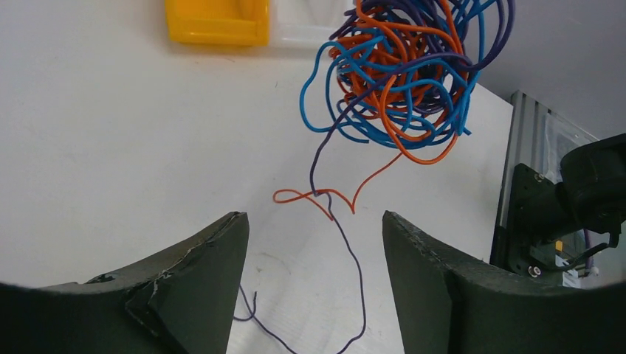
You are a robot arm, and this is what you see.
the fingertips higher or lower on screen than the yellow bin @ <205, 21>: lower
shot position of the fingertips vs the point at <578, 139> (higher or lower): lower
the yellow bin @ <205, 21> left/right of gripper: left
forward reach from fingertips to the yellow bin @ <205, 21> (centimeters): 31
